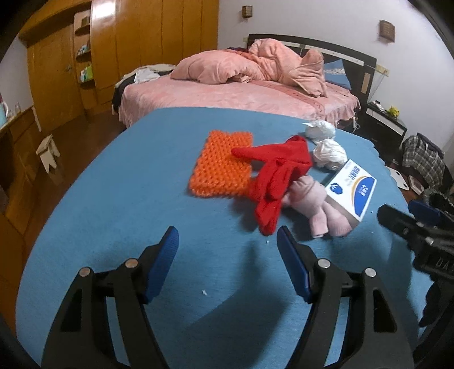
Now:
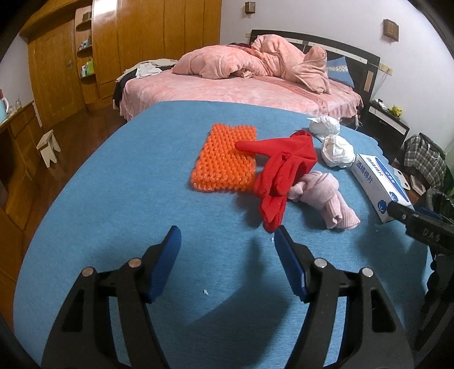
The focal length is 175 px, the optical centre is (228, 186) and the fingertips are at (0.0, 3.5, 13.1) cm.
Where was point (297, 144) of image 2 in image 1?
[291, 149]
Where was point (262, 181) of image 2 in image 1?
[257, 186]
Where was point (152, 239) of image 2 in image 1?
[151, 243]
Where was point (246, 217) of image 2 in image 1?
[242, 221]
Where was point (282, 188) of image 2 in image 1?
[276, 192]
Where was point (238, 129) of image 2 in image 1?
[234, 136]
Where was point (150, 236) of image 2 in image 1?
[150, 240]
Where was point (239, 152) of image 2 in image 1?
[236, 159]
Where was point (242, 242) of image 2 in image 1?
[238, 245]
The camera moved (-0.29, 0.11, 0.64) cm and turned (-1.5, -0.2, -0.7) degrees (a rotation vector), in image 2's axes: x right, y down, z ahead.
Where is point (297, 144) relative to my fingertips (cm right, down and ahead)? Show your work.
In image 1: (291, 149)
Lens distortion: small
With the camera's turn undone = (291, 149) rotated by (1.5, 0.2, 0.7) degrees = (293, 145)
Disparity in x = 293 − 297 = -4 px, too small to triangulate
Depth by eye ≈ 20.1 cm
Right of the camera ≈ 8.5 cm
Down from the camera ≈ -5.3 cm
Offset = (right, down, depth) − fingertips = (8.5, -5.3, 20.1) − (0.0, 3.5, 13.1) = (8.5, -8.8, 7.0) cm
Between the fingers? no
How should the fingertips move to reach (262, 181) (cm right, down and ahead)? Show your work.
In image 1: (257, 186)
Lens distortion: small
With the camera's turn undone = (257, 186) rotated by (1.5, 0.2, 0.7) degrees = (258, 182)
Disparity in x = 258 − 262 = -4 px, too small to triangulate
Depth by eye ≈ 14.1 cm
Right of the camera = (x − centre x) × depth / focal length = (262 − 228) × 14.1 / 175 = 2.7 cm
Down from the camera = (y − centre y) × depth / focal length = (181 − 186) × 14.1 / 175 = -0.4 cm
Offset = (right, down, depth) − fingertips = (2.7, -0.4, 14.1) − (0.0, 3.5, 13.1) = (2.7, -3.9, 1.0) cm
Between the fingers? no
